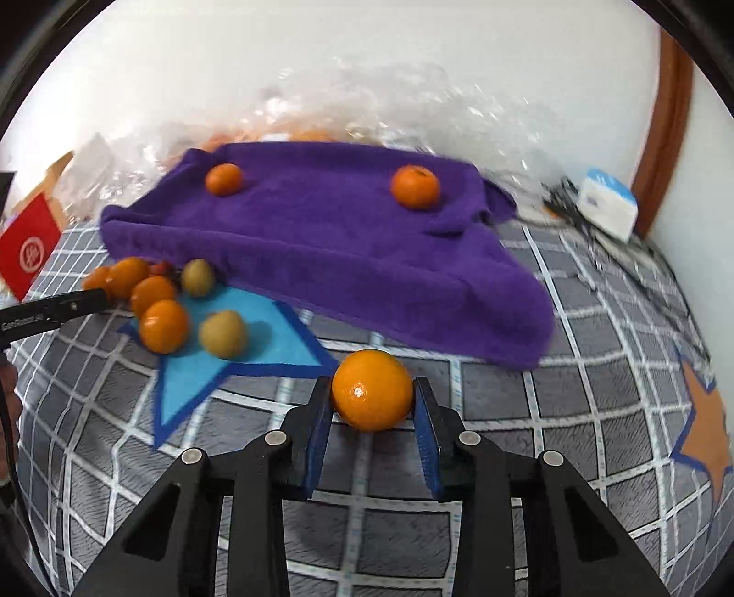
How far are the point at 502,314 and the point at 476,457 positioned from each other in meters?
0.083

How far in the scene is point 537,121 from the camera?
0.266 meters

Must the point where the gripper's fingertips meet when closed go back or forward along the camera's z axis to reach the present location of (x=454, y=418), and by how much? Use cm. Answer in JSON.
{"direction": "back", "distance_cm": 4.2}

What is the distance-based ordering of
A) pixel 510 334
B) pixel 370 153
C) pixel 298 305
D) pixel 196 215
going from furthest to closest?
pixel 370 153 > pixel 196 215 > pixel 298 305 > pixel 510 334

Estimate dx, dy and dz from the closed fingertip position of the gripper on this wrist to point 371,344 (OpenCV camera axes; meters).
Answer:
(-0.001, -0.020, 0.022)

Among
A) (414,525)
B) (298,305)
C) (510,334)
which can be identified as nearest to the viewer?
(414,525)

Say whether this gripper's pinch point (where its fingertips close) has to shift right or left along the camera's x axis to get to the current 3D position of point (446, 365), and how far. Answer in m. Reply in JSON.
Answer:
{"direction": "right", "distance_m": 0.038}

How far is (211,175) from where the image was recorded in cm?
24.4

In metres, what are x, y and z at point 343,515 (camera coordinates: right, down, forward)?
(-0.012, 0.082, 0.092)

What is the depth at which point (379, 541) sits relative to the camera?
85 millimetres

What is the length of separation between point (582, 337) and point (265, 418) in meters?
0.195

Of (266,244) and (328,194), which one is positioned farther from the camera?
(328,194)

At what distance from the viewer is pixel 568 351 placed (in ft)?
0.479

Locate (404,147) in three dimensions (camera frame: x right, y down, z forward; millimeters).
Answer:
(38, -194, 290)

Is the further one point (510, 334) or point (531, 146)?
point (531, 146)

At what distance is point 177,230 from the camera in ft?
0.530

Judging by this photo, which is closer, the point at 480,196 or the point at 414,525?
the point at 414,525

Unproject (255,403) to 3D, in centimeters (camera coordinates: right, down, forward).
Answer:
(-5.8, 4.5, 12.6)

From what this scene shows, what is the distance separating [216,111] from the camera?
0.372 m

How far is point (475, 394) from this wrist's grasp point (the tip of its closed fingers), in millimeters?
51

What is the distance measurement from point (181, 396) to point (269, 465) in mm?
97

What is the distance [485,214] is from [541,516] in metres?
0.198

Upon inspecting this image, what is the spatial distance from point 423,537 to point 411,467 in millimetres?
33

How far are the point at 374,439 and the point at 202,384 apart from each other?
9.5cm

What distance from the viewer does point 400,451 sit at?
4.45 inches

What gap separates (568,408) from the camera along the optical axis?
0.397ft

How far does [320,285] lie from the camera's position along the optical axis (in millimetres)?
151
